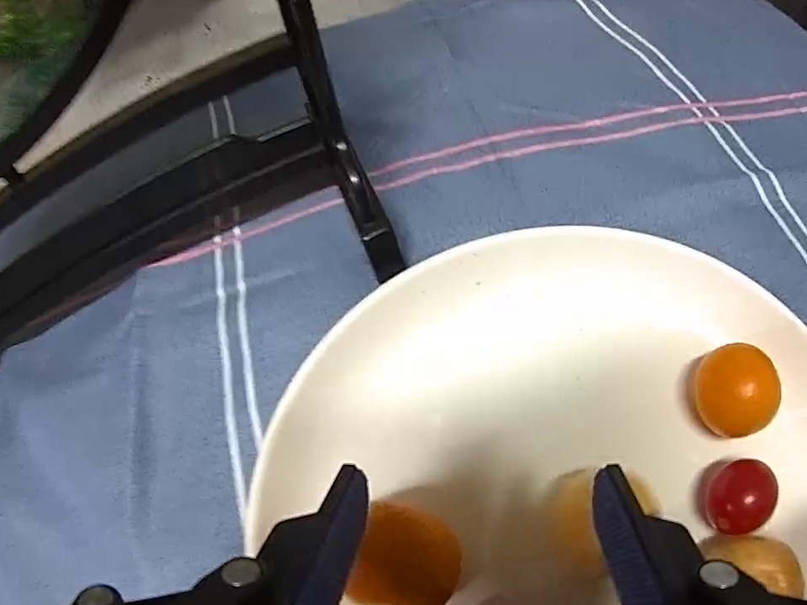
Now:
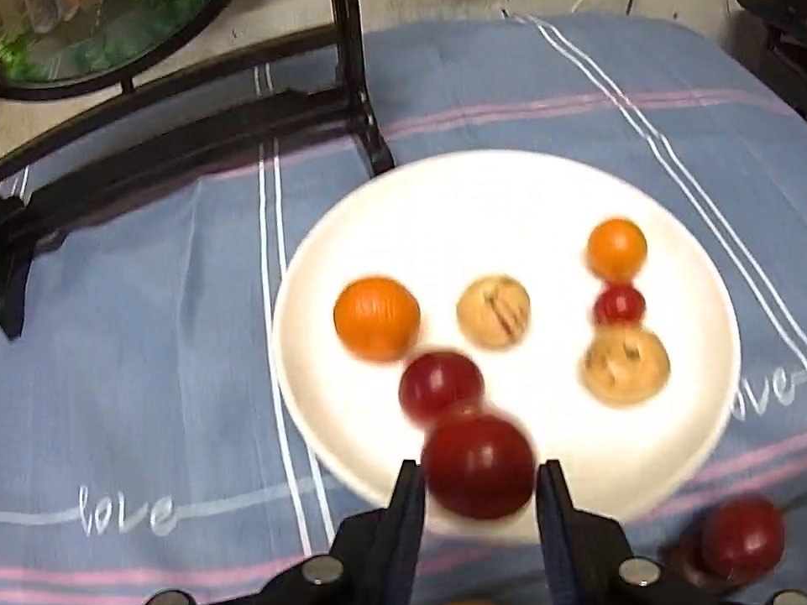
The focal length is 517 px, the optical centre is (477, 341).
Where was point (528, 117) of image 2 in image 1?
[586, 147]
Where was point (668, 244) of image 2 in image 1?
[799, 371]
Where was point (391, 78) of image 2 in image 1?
[386, 90]
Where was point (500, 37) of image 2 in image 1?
[528, 18]
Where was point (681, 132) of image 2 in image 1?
[790, 163]
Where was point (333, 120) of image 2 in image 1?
[307, 170]
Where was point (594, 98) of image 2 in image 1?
[671, 110]
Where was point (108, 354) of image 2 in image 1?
[64, 547]
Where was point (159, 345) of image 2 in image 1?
[117, 547]
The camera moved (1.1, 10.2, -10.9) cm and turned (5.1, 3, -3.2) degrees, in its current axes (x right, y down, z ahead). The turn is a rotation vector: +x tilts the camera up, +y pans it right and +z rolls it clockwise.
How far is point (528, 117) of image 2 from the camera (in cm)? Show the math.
Match in image 1: (586, 147)
Lens distortion: too large to triangulate
Depth by eye ≈ 39.9 cm
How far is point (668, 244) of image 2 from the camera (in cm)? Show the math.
Match in image 1: (799, 371)
Lens distortion: too large to triangulate
Depth by eye ≈ 30.8 cm
